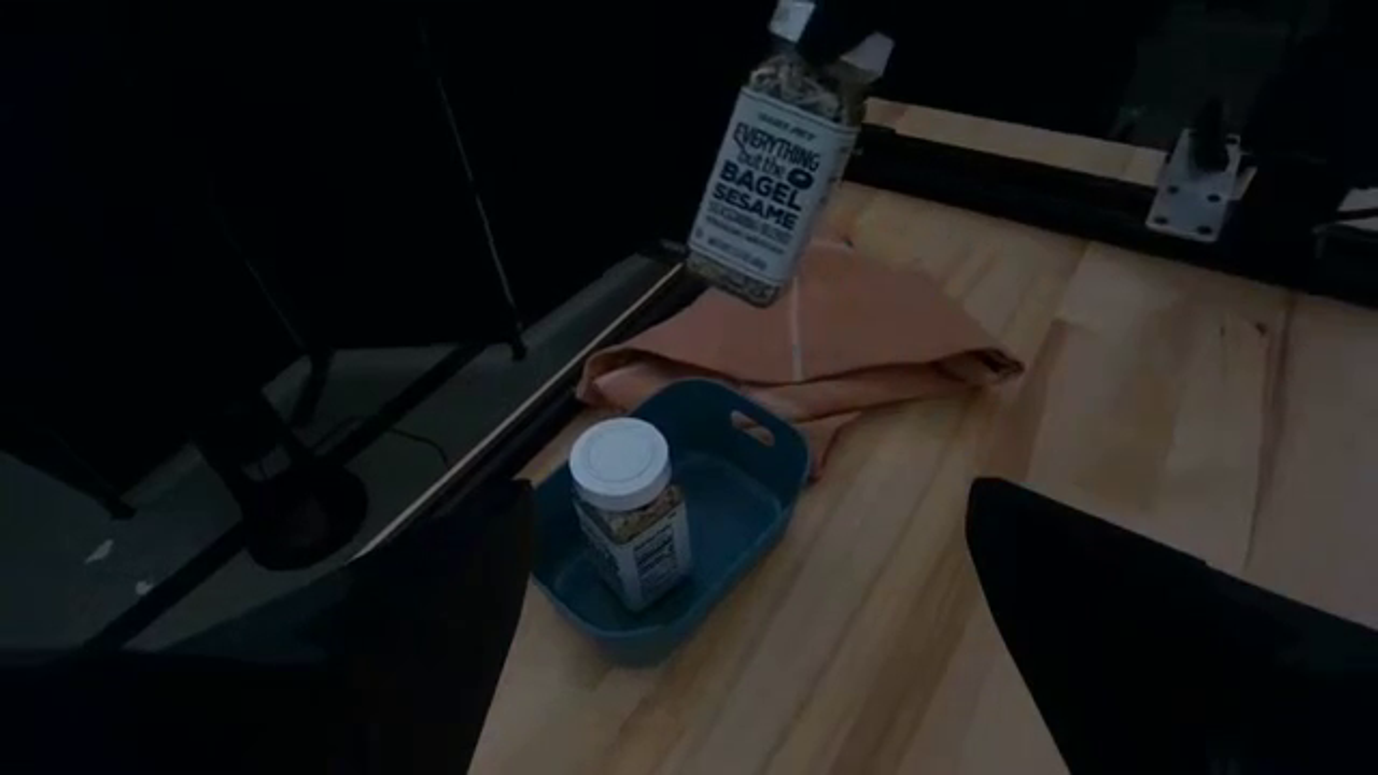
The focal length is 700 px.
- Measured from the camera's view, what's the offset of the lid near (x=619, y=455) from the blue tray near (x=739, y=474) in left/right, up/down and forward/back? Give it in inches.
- 2.4 inches to the left, 0.9 inches up, 4.6 inches back
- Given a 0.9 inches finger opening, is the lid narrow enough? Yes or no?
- no
